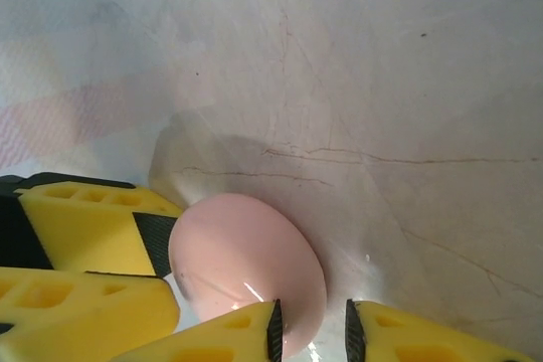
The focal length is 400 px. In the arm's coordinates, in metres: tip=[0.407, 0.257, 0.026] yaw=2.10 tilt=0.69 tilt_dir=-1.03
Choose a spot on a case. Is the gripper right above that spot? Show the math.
Case: at (246, 266)
Spot straight below the gripper: (324, 310)
Gap right in the picture: about -0.017 m
Gap up in the picture: about 0.011 m
Picture right, in the arm's axes = (cos(yaw), sin(yaw)) = (cos(2.10), sin(2.10)) = (-0.505, 0.863)
Picture up, in the arm's axes = (-sin(yaw), cos(yaw)) = (-0.863, -0.505)
Move = gap right * picture right + gap up * picture up = -0.017 * (-0.505, 0.863) + 0.011 * (-0.863, -0.505) = (-0.001, -0.020) m
Target = tip + move = (0.407, 0.257) + (-0.001, -0.020) = (0.406, 0.237) m
Distance to move = sqrt((-0.001)^2 + (-0.020)^2) = 0.02002 m
Lined up (within 0.02 m)? 0.02002 >= 0.02, so no
